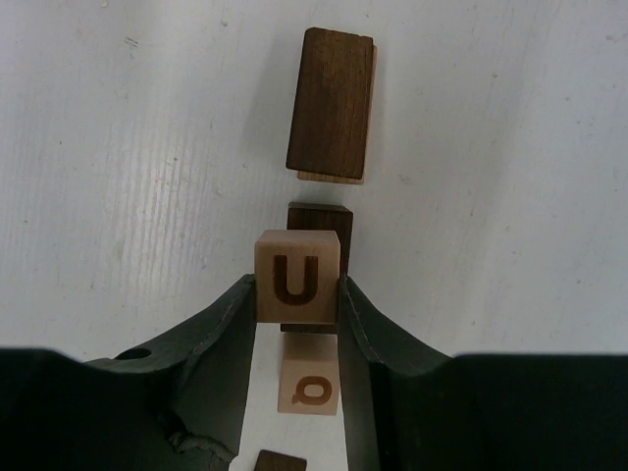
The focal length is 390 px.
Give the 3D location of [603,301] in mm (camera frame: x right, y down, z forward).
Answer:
(171, 36, 224)

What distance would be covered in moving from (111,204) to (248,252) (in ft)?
0.24

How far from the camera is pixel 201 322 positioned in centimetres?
9.5

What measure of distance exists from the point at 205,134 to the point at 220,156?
13 millimetres

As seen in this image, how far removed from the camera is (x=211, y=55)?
0.19 m

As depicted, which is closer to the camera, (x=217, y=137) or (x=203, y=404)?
(x=203, y=404)

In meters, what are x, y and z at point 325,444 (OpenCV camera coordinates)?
(0.007, 0.122, 0.230)

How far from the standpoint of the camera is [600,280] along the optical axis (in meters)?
0.22

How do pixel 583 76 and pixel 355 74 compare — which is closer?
pixel 355 74

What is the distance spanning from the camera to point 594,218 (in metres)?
0.21

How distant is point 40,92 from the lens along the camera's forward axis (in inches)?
7.23

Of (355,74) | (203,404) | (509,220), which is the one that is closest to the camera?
(203,404)

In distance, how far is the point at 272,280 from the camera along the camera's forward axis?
0.14 meters

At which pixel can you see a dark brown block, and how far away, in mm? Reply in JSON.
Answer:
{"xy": [320, 220], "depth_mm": 174}

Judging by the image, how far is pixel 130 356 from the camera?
7.1 centimetres

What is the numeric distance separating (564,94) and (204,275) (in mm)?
214

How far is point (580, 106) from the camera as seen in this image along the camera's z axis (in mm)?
202

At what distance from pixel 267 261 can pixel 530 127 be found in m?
0.16
